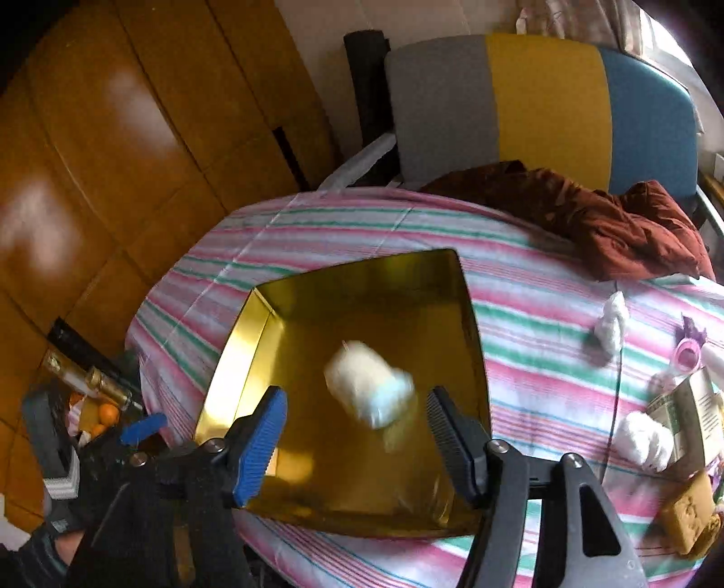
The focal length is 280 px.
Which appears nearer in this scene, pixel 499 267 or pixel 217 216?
pixel 499 267

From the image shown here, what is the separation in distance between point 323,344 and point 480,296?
7.64 inches

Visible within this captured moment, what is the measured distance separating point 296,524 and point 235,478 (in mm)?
137

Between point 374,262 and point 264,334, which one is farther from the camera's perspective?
point 264,334

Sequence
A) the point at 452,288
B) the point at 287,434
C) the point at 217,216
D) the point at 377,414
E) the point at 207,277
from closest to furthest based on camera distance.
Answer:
the point at 377,414, the point at 287,434, the point at 452,288, the point at 207,277, the point at 217,216

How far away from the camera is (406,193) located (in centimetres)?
48.9

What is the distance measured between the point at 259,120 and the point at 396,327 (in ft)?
3.57

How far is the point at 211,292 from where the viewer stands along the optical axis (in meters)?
0.51

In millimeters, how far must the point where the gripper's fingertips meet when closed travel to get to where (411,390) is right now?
143

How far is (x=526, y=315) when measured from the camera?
0.864 feet

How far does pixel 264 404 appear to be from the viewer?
10.1 cm

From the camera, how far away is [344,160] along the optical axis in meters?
1.36

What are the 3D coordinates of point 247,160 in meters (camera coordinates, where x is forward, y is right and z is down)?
(0.915, -0.428, -0.615)

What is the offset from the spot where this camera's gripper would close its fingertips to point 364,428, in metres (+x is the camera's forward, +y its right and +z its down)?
(0.119, 0.007, 0.070)

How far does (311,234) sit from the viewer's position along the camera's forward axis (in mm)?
509

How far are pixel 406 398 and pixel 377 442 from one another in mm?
50

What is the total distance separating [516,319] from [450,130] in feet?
2.54

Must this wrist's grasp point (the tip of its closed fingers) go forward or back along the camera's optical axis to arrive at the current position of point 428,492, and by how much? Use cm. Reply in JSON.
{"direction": "forward", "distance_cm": 6.3}

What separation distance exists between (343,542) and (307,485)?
0.223 feet

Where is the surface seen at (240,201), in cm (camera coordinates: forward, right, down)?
(95.1, -44.6, -44.7)

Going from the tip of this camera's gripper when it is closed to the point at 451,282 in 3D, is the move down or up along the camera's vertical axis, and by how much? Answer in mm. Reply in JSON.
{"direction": "up", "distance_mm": 75}

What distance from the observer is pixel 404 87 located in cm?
70.0

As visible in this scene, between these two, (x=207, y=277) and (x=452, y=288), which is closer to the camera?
(x=452, y=288)

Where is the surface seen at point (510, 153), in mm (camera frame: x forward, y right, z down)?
(655, 478, -505)

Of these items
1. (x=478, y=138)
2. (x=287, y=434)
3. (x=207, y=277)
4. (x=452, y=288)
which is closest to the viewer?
(x=287, y=434)

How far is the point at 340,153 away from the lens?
1320mm

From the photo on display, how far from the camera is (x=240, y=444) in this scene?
77mm
